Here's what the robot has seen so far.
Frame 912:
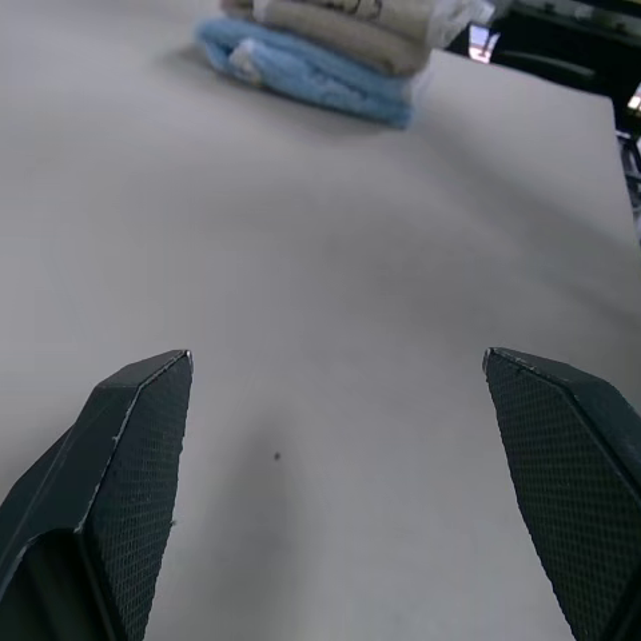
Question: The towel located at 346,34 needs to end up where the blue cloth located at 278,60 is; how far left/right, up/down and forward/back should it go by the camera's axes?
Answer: 4.6 centimetres left, 1.3 centimetres down, 1.1 centimetres forward.

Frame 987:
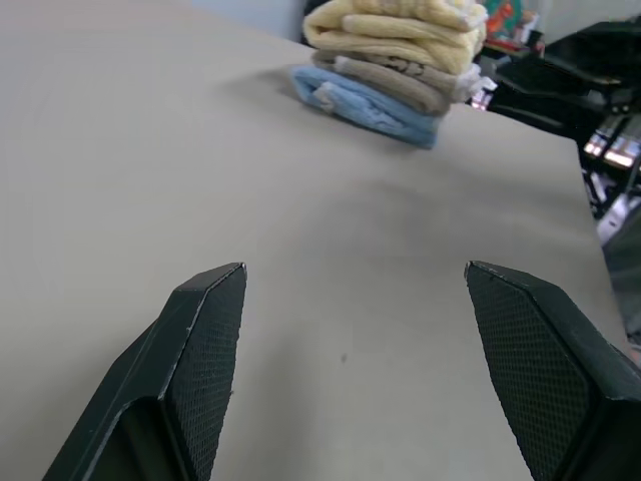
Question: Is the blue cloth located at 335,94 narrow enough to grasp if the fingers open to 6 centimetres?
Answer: Yes.

